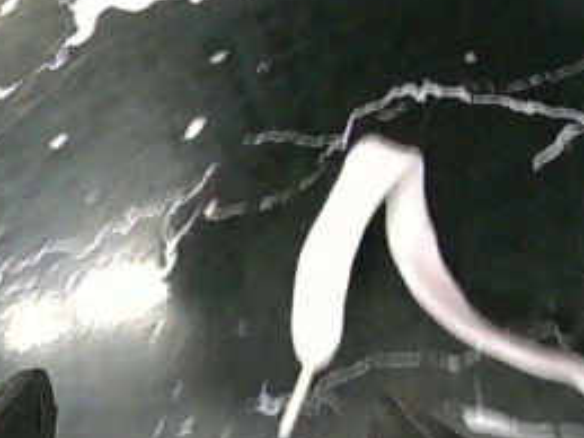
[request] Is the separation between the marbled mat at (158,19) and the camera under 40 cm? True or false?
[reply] True.
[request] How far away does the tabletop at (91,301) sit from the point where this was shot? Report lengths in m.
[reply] 0.195
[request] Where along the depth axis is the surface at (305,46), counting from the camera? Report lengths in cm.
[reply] 18.1
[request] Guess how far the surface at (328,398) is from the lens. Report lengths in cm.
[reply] 19.4
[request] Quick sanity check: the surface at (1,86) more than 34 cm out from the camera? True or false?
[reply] False.
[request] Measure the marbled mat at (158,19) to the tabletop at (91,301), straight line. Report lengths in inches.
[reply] 2.5
